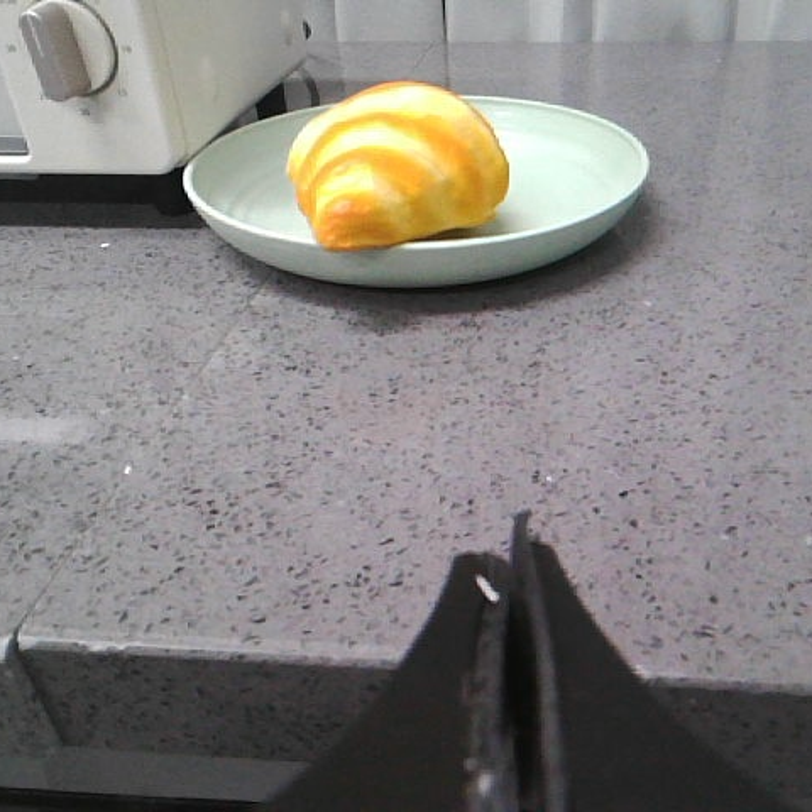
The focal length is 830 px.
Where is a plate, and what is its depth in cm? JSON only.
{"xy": [581, 168], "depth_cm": 39.8}
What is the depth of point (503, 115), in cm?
43.2
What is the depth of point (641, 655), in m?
0.174
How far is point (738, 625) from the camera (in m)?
0.180
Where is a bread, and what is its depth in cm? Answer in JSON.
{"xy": [396, 164], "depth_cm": 27.7}
